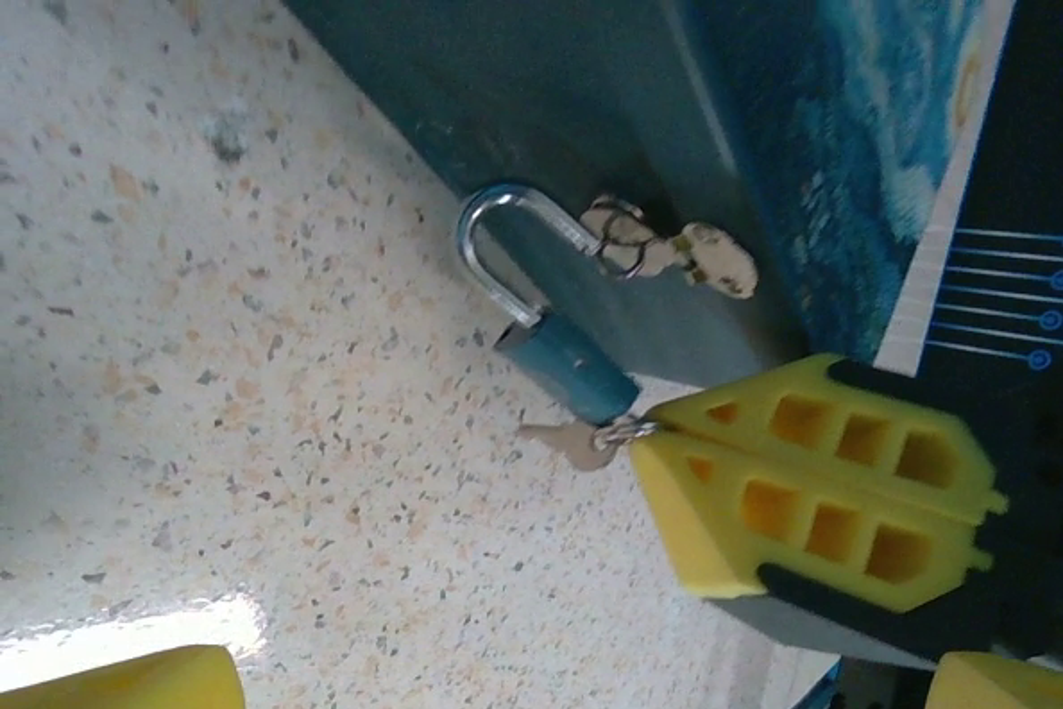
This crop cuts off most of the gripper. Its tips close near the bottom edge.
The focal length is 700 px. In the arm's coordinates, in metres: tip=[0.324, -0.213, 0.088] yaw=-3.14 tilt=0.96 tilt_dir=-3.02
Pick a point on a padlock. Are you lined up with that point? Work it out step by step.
Padlock: pixel (550, 350)
Spot straight below the gripper: (257, 518)
Error right in the image ≈ 0.039 m
Error up in the image ≈ 0.032 m
Image right, in the arm's axes = (cos(yaw), sin(yaw)) = (cos(-3.14), sin(-3.14)) = (-1.000, -0.002)
Image up, in the arm's axes = (-sin(yaw), cos(yaw)) = (0.002, -1.000)
Move = error right × image right + error up × image up = 0.039 × (-1.000, -0.002) + 0.032 × (0.002, -1.000) = (-0.039, -0.032) m
New position = tip + move = (0.324, -0.213) + (-0.039, -0.032) = (0.285, -0.245) m
Length of the move = √((-0.039)² + (-0.032)²) = 0.050 m
Lined up (within 0.02 m)? 0.050 ≥ 0.02, so no
